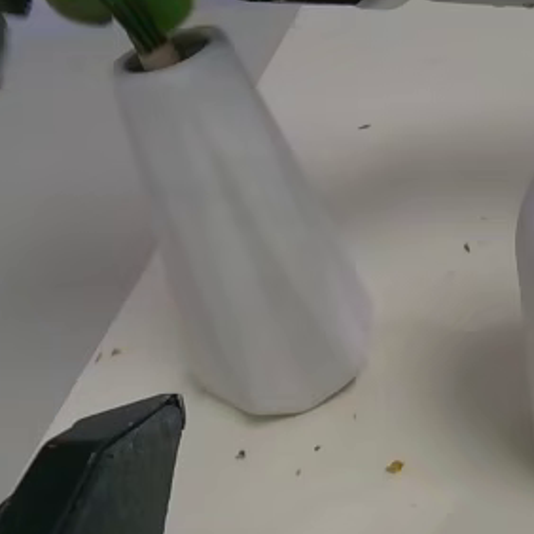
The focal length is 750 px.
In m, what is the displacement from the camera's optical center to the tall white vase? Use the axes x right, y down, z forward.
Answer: -0.032, -0.027, 0.282
